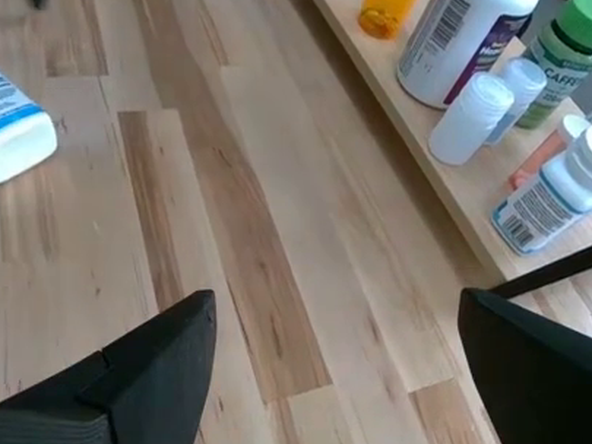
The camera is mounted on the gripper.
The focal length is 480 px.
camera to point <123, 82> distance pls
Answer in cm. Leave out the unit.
36.4
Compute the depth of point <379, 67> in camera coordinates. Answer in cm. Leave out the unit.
38.4
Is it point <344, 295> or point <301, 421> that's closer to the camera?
point <301, 421>
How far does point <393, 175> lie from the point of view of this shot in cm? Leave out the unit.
38.1
